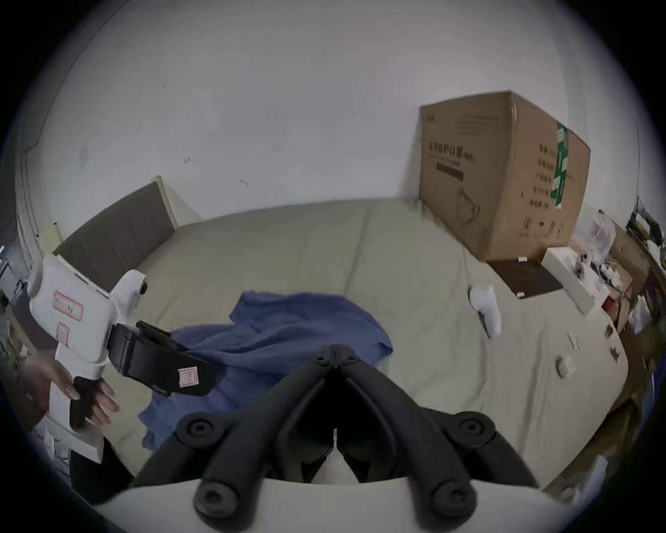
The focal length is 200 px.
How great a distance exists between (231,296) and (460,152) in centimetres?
83.5

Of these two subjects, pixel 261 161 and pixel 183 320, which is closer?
pixel 183 320

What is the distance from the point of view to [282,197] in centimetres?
98.0

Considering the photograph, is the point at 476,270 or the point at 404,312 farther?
the point at 476,270

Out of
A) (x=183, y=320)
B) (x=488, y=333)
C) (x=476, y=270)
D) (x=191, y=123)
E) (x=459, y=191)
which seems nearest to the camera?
(x=488, y=333)

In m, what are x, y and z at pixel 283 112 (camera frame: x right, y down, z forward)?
(-0.228, -0.719, 0.717)

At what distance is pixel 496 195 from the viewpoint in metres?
0.39

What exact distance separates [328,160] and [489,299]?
87.0cm

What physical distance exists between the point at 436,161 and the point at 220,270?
3.068 ft

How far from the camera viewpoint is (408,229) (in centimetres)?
66.3

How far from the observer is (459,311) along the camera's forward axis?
0.36 metres

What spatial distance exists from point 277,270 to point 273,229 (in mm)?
290

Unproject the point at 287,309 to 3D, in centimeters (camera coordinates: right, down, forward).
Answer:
(-9.1, 8.5, 38.7)

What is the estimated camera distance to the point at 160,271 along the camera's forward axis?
600mm

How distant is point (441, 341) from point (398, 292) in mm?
146

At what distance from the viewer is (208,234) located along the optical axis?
0.82 meters

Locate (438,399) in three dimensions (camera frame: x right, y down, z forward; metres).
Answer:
(0.161, 0.201, 0.227)

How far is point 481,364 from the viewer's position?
253 mm

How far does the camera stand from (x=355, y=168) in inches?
35.04

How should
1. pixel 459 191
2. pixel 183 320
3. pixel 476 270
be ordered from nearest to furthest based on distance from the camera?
pixel 183 320, pixel 476 270, pixel 459 191

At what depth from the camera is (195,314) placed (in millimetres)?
410

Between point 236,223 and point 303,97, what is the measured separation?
2.238 ft

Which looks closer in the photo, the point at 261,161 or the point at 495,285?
the point at 495,285
